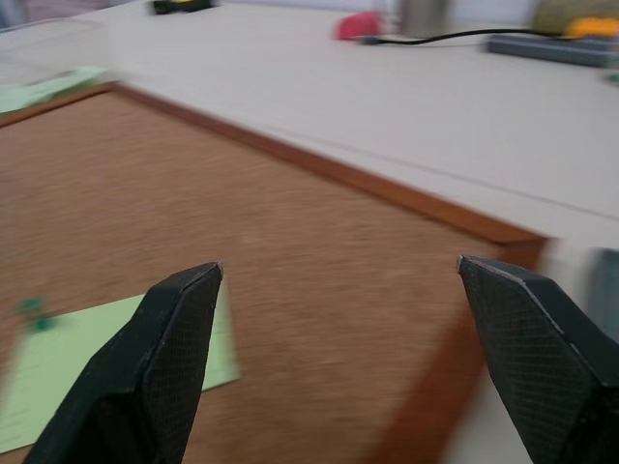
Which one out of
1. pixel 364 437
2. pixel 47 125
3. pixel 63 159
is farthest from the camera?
pixel 47 125

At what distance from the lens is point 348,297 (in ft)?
0.51

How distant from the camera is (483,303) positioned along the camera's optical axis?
0.09m

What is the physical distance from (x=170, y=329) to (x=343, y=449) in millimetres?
73

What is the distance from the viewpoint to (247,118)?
0.31m

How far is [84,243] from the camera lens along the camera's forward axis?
188mm

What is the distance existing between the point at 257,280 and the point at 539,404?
0.11m

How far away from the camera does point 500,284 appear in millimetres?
82

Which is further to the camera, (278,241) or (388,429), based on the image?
(278,241)

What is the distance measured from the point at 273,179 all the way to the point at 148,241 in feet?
0.25

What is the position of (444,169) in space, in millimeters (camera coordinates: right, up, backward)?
(89, 40, -241)

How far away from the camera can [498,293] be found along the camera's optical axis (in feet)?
0.27

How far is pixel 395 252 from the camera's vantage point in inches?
6.73

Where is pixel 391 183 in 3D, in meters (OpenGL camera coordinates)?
(0.048, 0.028, -0.211)

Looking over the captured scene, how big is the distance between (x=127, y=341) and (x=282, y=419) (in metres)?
0.07

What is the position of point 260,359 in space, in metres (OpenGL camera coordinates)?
(-0.015, -0.045, -0.135)

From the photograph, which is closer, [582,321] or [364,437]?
[582,321]

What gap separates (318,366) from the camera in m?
0.13

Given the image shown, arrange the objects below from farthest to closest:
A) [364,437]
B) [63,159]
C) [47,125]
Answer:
[47,125], [63,159], [364,437]

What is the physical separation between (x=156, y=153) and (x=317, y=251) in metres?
0.14

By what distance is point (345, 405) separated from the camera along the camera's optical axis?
0.396ft

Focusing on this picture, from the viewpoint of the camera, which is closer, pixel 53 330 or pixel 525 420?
pixel 525 420

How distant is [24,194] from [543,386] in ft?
0.87
